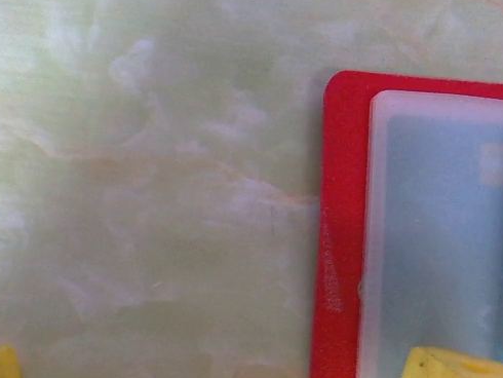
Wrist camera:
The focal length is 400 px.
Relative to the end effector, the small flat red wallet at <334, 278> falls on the right.
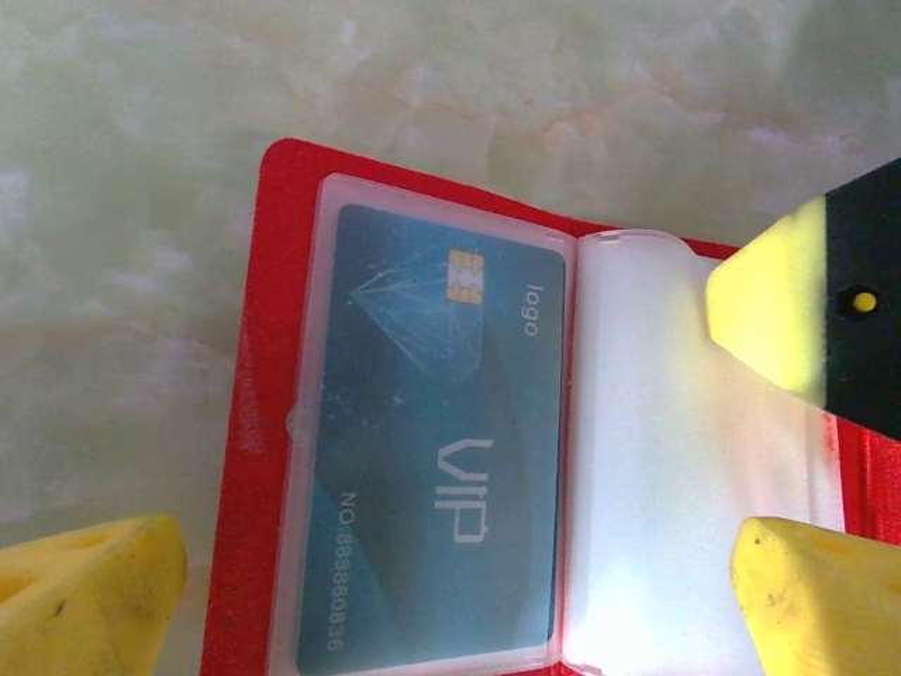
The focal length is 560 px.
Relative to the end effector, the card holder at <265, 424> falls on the left.
